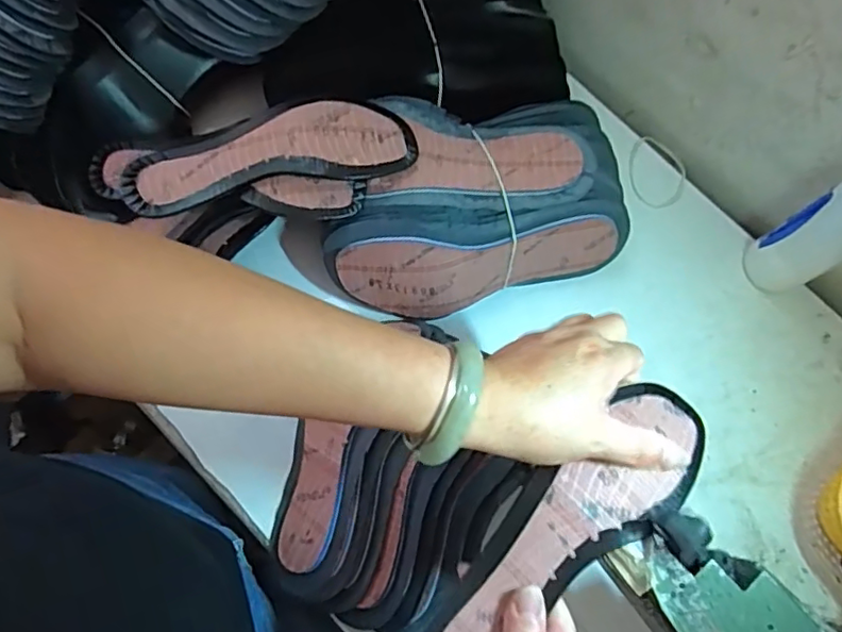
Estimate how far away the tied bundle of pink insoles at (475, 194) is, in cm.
54.6
